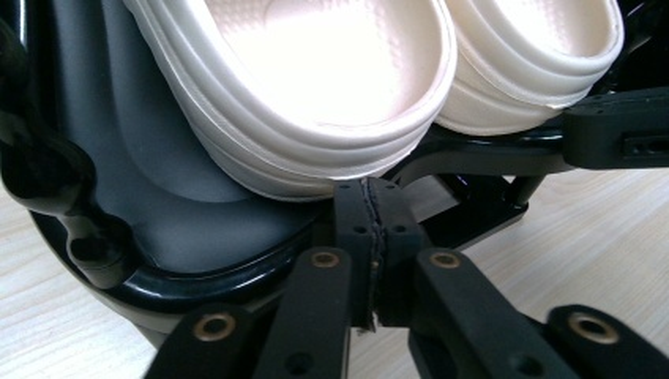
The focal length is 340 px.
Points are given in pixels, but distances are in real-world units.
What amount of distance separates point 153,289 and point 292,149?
60 mm

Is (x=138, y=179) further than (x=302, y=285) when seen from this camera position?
Yes

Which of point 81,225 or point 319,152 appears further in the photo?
point 319,152

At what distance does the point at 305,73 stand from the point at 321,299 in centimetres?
8.6

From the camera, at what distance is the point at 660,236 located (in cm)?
27.3

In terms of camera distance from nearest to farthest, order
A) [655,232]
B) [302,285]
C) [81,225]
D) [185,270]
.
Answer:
[302,285] < [81,225] < [185,270] < [655,232]

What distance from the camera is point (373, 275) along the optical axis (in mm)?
82

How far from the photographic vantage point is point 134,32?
0.443 feet

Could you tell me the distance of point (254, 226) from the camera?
120 mm

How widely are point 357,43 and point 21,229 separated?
0.258 m

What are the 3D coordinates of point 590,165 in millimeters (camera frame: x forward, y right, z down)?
(132, 99, -10)

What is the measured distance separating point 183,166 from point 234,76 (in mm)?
46

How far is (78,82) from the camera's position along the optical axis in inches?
4.91

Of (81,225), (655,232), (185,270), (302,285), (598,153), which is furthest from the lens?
(655,232)

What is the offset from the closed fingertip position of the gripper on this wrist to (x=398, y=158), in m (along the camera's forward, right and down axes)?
(-0.002, 0.011, -0.018)

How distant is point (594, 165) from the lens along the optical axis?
131mm

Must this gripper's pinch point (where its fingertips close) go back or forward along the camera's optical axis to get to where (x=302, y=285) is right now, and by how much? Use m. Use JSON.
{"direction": "back", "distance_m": 0.049}

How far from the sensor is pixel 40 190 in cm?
7.2

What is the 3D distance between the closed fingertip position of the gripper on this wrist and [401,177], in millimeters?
37

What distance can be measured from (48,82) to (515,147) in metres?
0.190

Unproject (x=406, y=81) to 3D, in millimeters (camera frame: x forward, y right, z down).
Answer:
(125, 26, -40)

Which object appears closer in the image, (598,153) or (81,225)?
(81,225)

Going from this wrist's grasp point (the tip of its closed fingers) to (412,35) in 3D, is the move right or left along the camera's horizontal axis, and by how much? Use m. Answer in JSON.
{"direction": "right", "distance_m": 0.019}

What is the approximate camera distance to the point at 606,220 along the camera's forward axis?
0.280 metres

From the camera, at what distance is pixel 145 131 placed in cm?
12.6

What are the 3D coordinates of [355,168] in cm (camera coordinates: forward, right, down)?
(10.2, 0.6, -0.6)

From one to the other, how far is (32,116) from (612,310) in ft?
1.008
